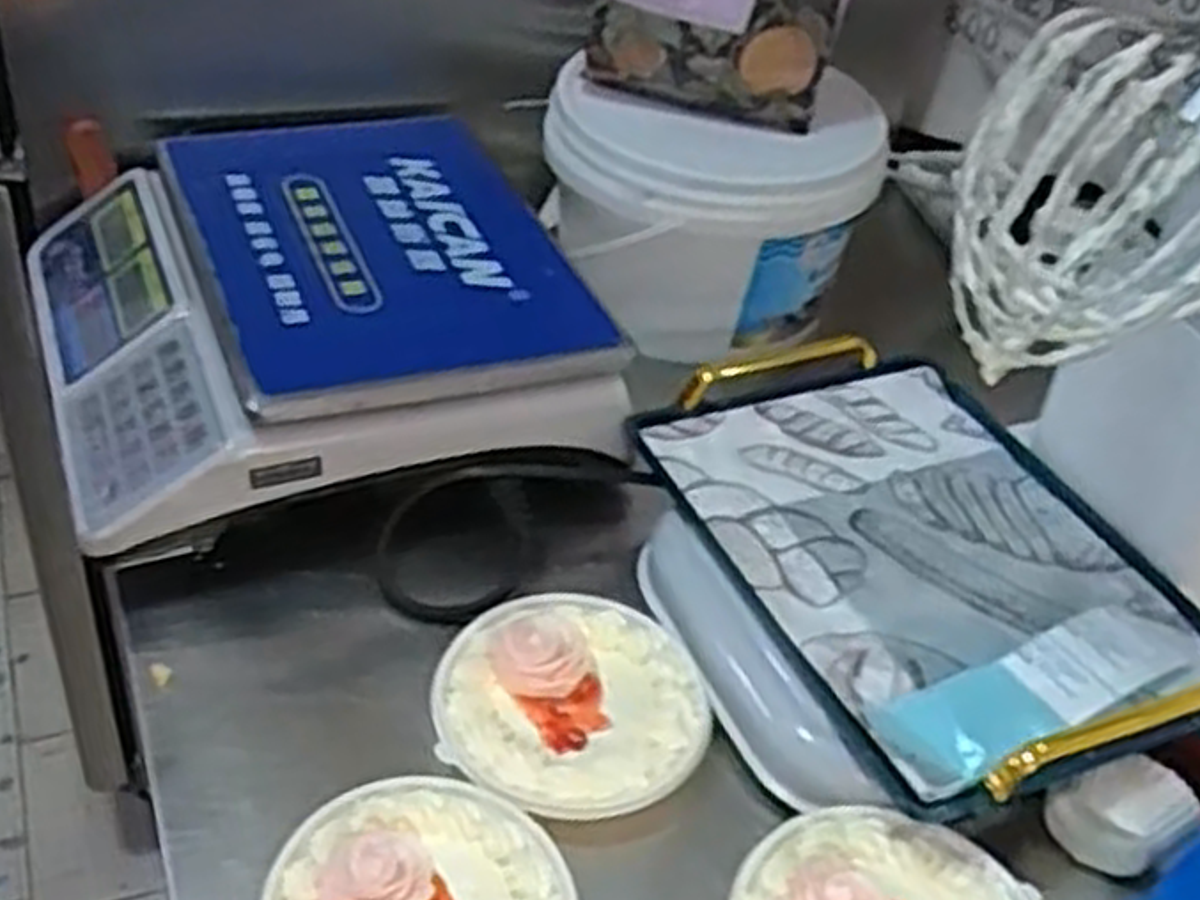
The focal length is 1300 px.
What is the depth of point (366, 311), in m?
0.800
